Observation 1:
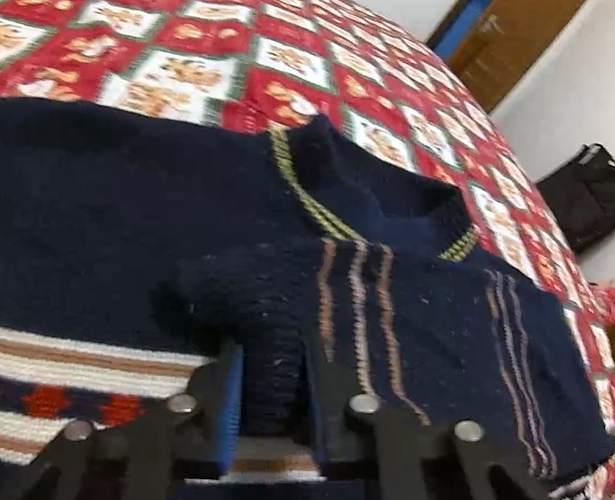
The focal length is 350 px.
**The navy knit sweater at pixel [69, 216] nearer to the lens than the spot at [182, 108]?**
Yes

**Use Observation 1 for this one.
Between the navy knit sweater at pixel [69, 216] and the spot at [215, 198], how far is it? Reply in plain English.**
I'd say 66mm.

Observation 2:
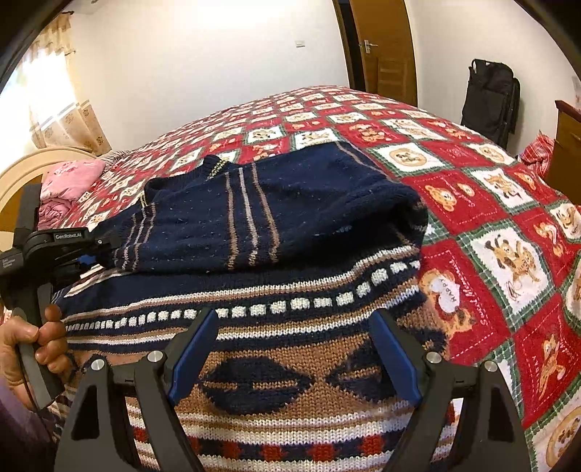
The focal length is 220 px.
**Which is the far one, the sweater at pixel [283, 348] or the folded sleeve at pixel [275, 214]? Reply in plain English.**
I'd go with the folded sleeve.

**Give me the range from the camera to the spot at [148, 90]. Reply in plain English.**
About 1333mm from the camera.

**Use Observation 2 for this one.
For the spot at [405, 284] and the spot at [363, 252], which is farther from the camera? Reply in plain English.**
Probably the spot at [363, 252].

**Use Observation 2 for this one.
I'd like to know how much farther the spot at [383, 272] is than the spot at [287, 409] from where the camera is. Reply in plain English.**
30mm more distance.

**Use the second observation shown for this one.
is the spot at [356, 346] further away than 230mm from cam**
No

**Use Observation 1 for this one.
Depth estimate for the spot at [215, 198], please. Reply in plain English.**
It's about 152mm away.

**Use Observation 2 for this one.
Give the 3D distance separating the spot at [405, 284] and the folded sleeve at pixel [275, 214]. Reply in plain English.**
They're about 119mm apart.

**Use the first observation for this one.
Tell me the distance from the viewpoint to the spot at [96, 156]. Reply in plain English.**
Depth: 131mm.

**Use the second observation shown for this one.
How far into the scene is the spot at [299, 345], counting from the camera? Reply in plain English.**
119mm or so.

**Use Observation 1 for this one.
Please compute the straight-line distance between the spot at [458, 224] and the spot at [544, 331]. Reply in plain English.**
My estimate is 128mm.

